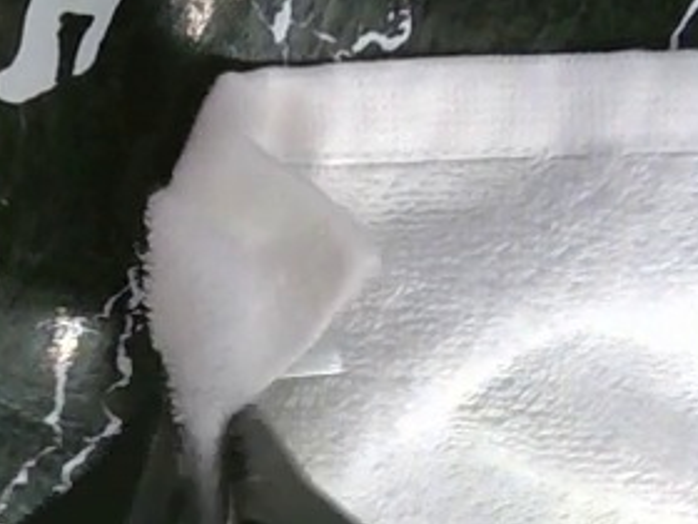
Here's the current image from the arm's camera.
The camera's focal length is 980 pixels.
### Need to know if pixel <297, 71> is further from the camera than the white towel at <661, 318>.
no

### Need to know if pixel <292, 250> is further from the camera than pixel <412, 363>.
no

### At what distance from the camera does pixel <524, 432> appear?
Measured from the camera, pixel <524, 432> is 181 mm away.

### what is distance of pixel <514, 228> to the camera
As far as I can tell, pixel <514, 228> is 163 mm from the camera.

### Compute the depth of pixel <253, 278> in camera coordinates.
Relative to the camera, pixel <253, 278> sits at a depth of 142 mm.

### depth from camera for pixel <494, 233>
The z-distance from the camera to pixel <494, 233> is 163 mm.

